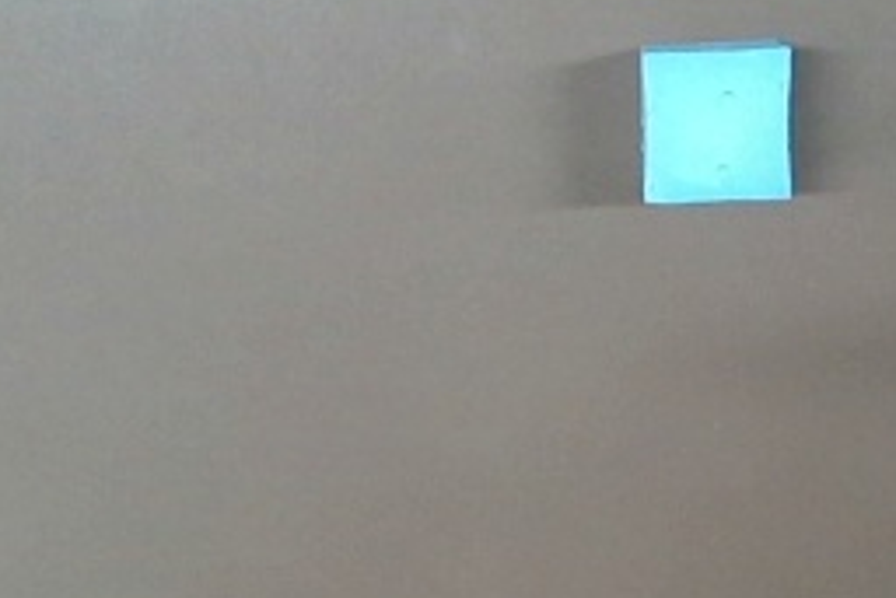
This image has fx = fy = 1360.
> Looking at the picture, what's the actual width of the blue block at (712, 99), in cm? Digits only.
5.9
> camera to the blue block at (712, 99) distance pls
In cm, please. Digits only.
54.4
